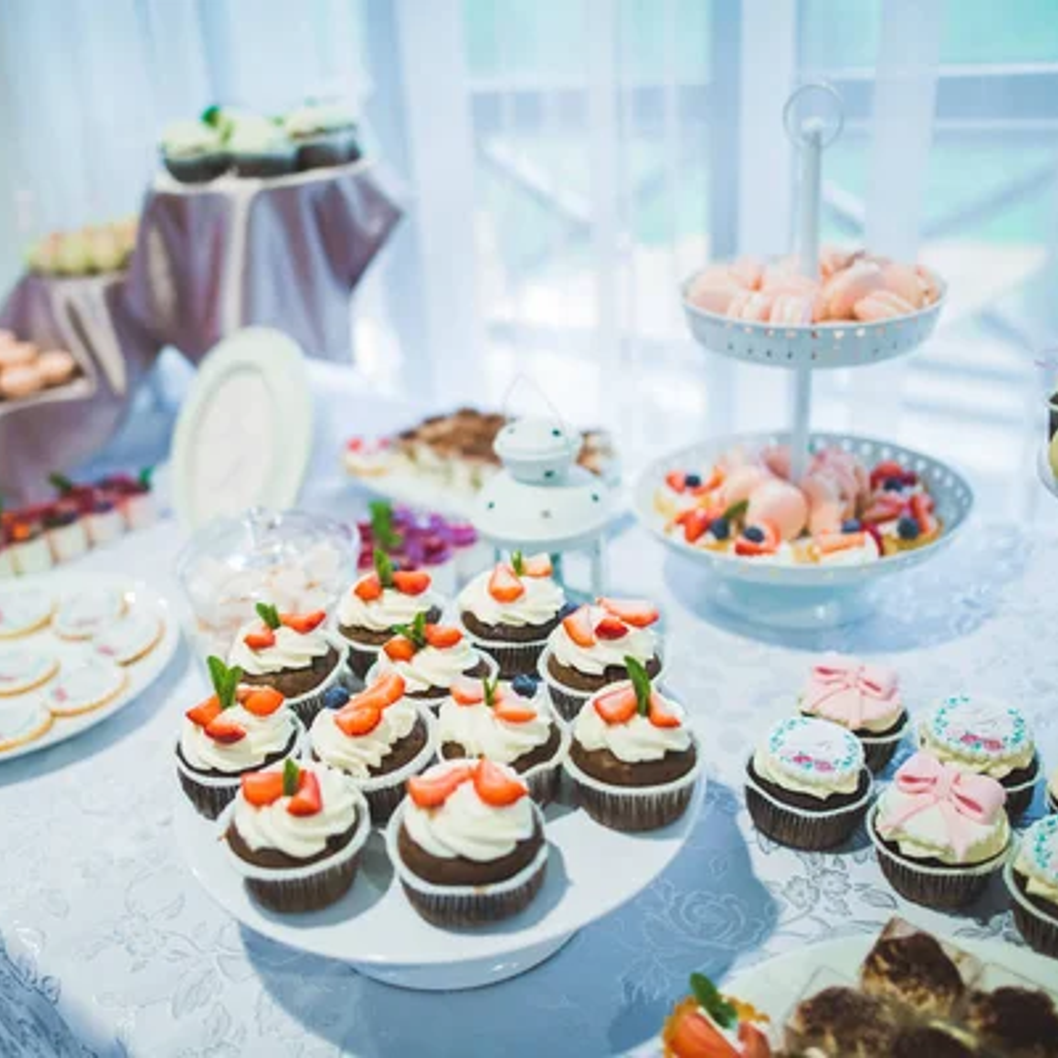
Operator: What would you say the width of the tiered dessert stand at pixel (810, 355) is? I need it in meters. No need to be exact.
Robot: 0.21 m.
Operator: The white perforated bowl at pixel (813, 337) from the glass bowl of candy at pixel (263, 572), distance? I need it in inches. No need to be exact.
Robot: 17 in.
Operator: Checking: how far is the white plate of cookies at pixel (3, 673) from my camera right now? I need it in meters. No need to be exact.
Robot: 1.12 m.
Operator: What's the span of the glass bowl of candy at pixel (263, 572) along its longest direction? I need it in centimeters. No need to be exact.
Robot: 14 cm.
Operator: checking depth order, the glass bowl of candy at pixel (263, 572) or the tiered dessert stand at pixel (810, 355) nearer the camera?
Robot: The tiered dessert stand.
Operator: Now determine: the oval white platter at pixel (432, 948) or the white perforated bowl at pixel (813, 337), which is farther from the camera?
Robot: The white perforated bowl.
